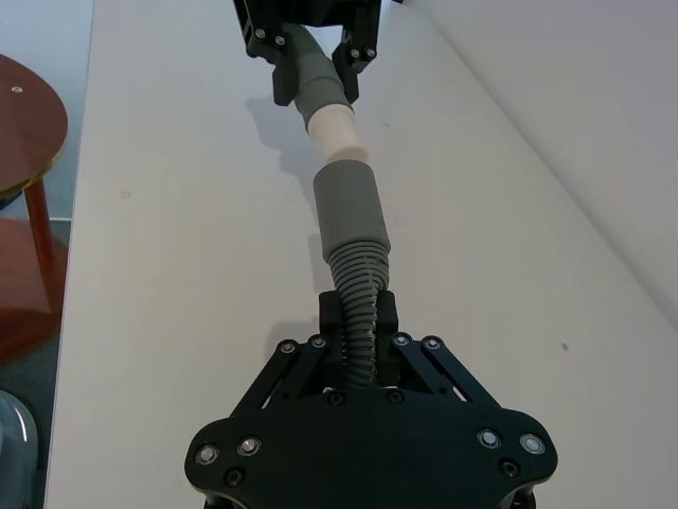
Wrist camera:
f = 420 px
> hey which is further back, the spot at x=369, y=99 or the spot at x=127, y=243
The spot at x=369, y=99
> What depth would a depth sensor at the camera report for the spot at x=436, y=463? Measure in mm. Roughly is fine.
100 mm
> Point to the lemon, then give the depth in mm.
I can't spot any lemon.
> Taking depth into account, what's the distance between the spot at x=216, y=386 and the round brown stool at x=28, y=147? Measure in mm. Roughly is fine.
693 mm
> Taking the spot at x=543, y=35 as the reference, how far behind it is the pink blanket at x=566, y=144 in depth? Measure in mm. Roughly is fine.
I don't see any pink blanket in this image.
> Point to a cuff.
x=349, y=206
